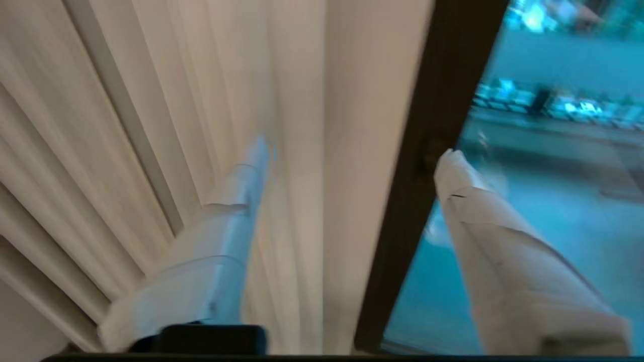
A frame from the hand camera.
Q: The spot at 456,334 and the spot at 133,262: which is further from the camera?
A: Farther: the spot at 456,334
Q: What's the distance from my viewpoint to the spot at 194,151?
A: The camera is 0.456 m from the spot at 194,151.
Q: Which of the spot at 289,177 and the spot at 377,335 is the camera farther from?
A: My answer is the spot at 377,335.
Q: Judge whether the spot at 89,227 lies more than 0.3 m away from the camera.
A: Yep.
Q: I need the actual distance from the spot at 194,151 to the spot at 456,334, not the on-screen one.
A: Just about 1.135 m.
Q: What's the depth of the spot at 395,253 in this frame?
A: 0.832 m.
